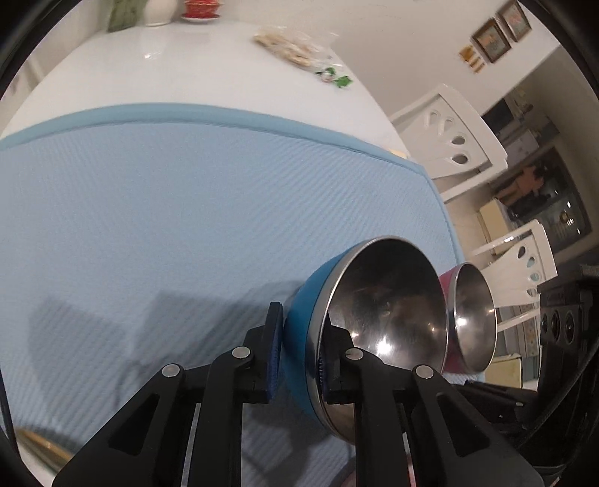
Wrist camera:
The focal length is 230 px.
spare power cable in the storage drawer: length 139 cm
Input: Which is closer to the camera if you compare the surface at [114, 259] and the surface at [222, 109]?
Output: the surface at [114, 259]
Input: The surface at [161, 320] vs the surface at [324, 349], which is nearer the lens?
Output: the surface at [324, 349]
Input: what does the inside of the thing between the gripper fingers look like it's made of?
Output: It looks like shiny metal, probably stainless steel.
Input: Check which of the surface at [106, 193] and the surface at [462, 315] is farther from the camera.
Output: the surface at [462, 315]
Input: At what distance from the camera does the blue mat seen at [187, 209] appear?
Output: 164 millimeters
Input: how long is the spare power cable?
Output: 139 cm
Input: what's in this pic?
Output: A black gripper has its fingers around a blue bowl or cup with a shiny metal inside, over a table with a light blue cover.
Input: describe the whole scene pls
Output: A wrist camera looks down on a white table partly covered by a light blue mat, with a black two-finger gripper at a blue metal-lined bowl or cup and a similar pinkish-red one next to it. A clear plastic bag and a few small items sit toward the far side of the table. White plastic chairs and framed pictures on the wall are in the background.
